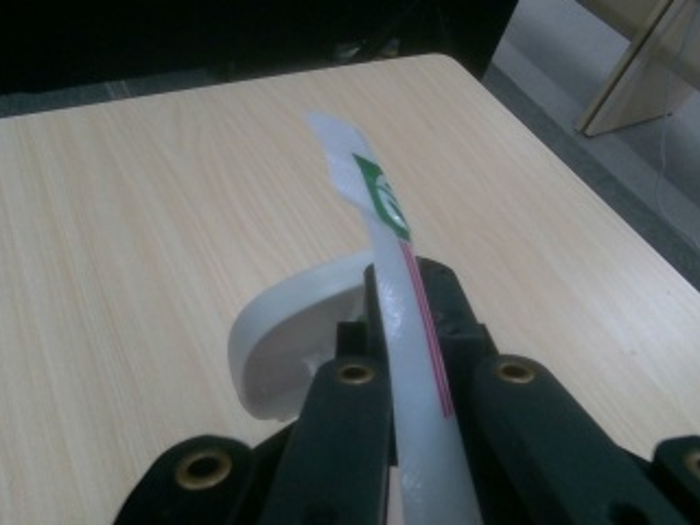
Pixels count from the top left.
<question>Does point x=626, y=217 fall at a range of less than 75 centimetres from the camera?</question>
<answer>no</answer>
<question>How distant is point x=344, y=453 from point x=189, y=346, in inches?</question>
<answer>~10.7 inches</answer>
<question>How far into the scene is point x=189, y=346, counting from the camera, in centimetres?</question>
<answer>~30.7 centimetres</answer>
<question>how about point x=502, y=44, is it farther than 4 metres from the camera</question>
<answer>no</answer>
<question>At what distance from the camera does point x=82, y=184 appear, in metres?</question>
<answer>~0.371 metres</answer>
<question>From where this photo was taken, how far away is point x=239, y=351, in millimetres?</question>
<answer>~140 millimetres</answer>
